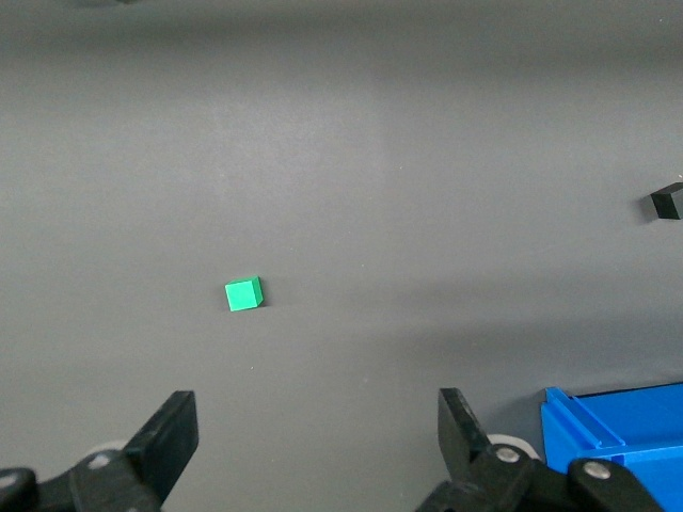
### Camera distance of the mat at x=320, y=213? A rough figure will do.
55 centimeters.

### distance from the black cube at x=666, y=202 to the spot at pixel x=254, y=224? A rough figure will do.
53 centimeters.

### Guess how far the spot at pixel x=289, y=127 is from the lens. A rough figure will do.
53 centimeters.

